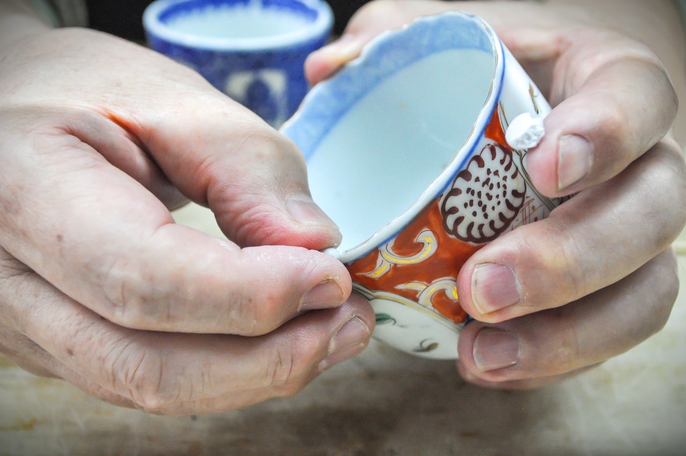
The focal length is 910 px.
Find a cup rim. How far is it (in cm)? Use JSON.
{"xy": [460, 151], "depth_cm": 19.2}
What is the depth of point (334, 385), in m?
0.244
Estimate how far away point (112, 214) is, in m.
0.186
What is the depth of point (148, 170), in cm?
22.3
